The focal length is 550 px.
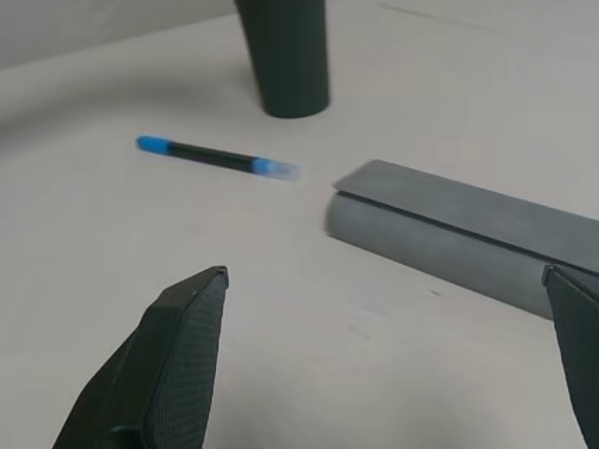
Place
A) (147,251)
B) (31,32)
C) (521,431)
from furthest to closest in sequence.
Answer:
(31,32) > (147,251) > (521,431)

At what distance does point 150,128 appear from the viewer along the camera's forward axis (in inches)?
19.57

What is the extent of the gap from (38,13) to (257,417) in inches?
32.84

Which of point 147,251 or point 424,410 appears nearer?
point 424,410

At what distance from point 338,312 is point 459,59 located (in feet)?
1.255

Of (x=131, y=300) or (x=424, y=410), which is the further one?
(x=131, y=300)

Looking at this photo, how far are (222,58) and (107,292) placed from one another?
0.397 m

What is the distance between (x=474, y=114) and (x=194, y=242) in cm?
25.9

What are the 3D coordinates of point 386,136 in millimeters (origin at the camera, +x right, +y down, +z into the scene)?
(69, -69, 439)

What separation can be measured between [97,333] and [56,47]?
0.749 metres

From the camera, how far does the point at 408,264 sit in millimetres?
309

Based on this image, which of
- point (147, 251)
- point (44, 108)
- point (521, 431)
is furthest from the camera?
point (44, 108)

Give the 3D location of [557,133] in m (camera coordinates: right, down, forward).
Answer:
(0.199, -0.070, 0.417)

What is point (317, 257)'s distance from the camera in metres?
0.324

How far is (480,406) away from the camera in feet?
0.752

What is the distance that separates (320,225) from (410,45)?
0.354 meters

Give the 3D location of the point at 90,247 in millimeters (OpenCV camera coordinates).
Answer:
(-129, 15, 354)

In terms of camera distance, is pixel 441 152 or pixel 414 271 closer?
pixel 414 271

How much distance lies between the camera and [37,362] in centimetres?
27.7

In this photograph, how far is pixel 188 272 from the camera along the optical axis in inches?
12.74

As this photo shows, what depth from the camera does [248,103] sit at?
525 millimetres

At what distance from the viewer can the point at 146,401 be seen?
8.3 cm

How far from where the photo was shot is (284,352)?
0.876ft
